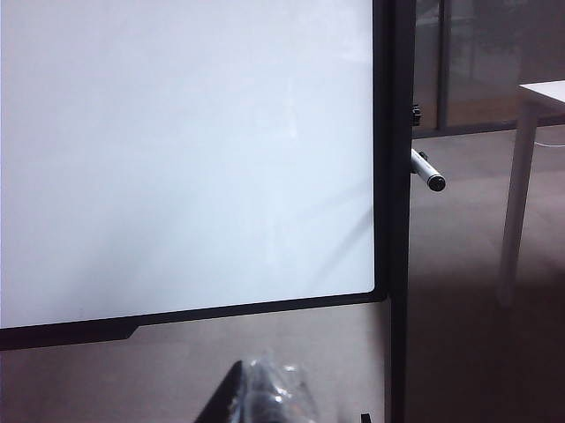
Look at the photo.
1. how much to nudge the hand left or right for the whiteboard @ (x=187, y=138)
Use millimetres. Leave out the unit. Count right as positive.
-104
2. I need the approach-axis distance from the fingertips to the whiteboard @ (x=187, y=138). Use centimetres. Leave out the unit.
33.8
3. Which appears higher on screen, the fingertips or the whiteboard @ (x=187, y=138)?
the whiteboard @ (x=187, y=138)
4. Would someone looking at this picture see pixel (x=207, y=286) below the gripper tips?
no
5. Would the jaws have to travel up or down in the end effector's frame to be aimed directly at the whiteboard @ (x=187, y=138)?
down
